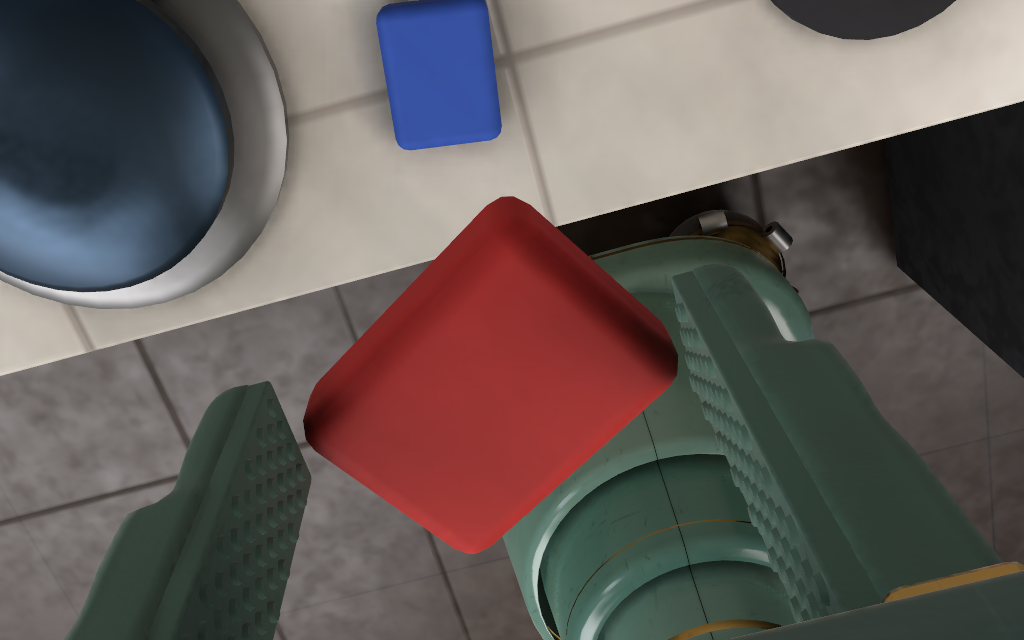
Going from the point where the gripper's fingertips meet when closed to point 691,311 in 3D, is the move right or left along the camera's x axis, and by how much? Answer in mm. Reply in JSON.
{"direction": "right", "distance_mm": 30}

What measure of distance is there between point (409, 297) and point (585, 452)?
3.8 centimetres

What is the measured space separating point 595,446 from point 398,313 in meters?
0.038

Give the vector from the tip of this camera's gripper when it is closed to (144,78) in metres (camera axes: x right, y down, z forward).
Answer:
(-0.120, -0.091, 0.169)

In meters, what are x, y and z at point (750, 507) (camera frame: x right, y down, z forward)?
(0.030, 0.023, 0.118)

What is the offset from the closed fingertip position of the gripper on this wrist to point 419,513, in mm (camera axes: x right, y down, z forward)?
(-11, 22, 4)

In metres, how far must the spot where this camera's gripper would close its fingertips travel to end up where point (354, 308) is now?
1.224

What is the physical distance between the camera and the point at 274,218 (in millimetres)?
379

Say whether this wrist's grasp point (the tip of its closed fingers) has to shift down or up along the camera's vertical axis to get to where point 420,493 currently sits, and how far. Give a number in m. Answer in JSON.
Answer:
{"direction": "down", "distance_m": 0.019}

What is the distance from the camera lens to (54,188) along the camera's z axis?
333 millimetres

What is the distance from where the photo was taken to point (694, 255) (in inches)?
42.99

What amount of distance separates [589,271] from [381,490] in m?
0.049

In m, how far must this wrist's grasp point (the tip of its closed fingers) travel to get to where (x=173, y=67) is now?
0.223

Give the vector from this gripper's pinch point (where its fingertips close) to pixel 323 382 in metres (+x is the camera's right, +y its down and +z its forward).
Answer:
(-0.026, 0.001, 0.004)

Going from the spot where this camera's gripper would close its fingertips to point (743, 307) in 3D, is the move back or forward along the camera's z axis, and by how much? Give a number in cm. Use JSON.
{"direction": "back", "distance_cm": 2.3}

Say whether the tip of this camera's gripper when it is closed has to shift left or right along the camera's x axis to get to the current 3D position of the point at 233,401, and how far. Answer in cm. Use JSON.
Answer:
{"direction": "left", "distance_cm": 3.8}

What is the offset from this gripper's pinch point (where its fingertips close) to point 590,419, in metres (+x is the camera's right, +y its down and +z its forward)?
(0.017, 0.006, -0.002)

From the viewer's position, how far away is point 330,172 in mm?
372

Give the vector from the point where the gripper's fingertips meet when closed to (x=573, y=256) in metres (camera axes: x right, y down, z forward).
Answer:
(0.014, -0.019, -0.009)

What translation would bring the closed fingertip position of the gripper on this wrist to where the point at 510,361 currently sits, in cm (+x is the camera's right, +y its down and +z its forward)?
(0.4, -0.3, -0.7)
